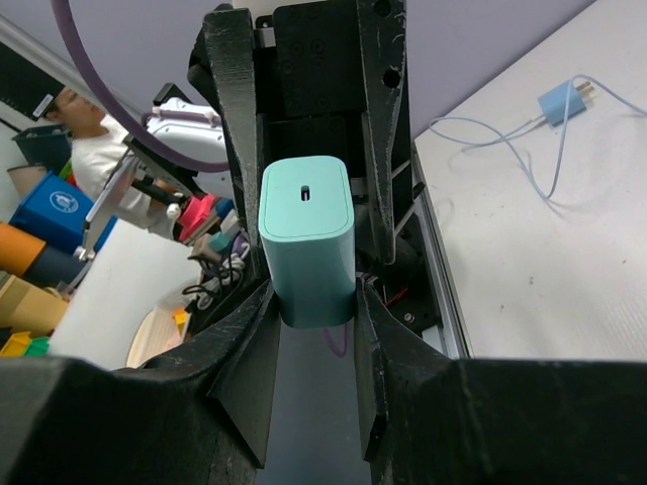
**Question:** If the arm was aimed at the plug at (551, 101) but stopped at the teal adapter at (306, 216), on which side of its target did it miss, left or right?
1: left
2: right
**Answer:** 1

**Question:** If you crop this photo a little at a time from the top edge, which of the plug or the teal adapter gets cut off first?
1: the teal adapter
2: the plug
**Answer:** 2

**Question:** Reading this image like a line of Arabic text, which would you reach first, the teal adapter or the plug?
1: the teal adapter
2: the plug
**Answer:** 2

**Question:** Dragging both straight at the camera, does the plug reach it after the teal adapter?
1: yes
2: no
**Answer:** 1

